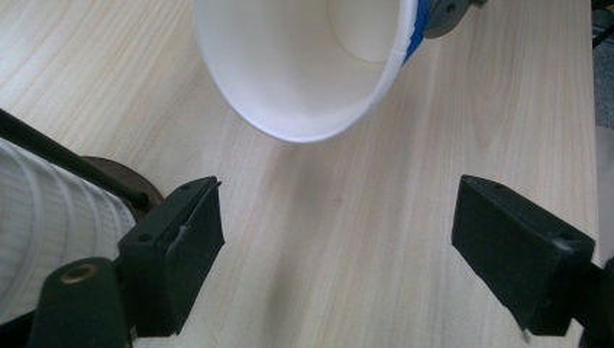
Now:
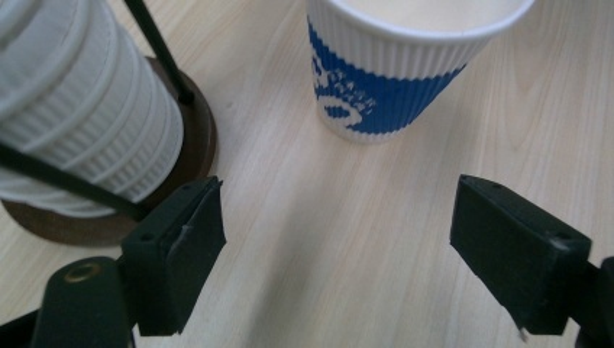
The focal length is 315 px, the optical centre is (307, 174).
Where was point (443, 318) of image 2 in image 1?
out of view
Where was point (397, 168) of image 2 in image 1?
[363, 249]
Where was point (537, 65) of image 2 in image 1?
[495, 119]
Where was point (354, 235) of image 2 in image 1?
[324, 328]
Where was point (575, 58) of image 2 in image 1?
[530, 107]
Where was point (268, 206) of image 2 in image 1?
[235, 306]
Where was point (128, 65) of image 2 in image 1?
[60, 222]
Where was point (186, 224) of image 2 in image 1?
on the gripper
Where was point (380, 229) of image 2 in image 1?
[350, 319]
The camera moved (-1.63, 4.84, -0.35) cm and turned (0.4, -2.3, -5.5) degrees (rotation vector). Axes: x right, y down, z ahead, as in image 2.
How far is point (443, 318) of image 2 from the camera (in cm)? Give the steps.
Match in image 1: out of view, so can't triangulate
Estimated depth ≈ 14.8 cm
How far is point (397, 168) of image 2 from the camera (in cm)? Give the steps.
Match in image 1: (363, 249)
Lens distortion: small
With the camera's turn undone = (363, 249) rotated by (-0.4, 2.3, 5.5) degrees = (369, 258)
Shift in y = 258 - 168 = 90 px
Pixels from centre = 258 - 174 = 84 px
Depth = (focal length * move down - pixels from centre * move ahead) / shift = (315 * 4.84 - 84 * (-0.35)) / 90 = (1524.6 - (-29.4)) / 90 = 1554 / 90 = 17.3 cm
